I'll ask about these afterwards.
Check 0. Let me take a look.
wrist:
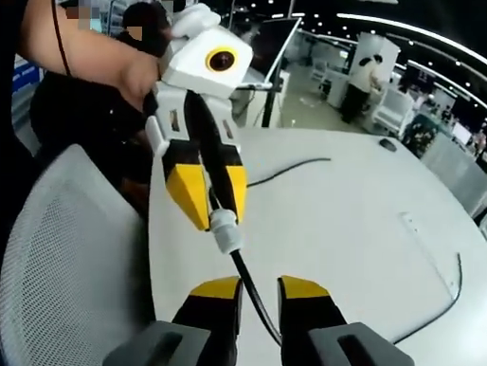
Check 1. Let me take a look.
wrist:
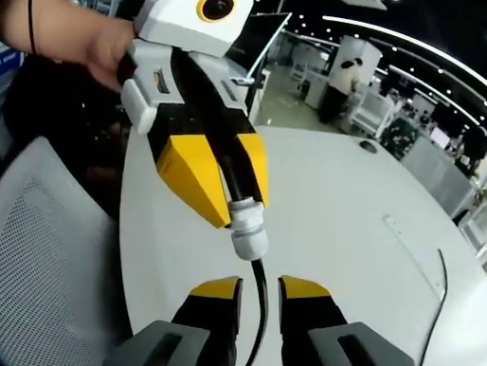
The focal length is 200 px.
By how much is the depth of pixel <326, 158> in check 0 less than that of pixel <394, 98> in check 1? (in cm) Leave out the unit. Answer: 184
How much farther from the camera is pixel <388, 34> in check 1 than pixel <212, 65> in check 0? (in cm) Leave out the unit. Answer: 250
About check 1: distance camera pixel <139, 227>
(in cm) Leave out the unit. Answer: 27
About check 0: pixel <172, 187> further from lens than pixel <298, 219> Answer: no
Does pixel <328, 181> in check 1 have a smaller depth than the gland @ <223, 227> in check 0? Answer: no
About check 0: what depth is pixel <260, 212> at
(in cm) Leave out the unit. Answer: 37
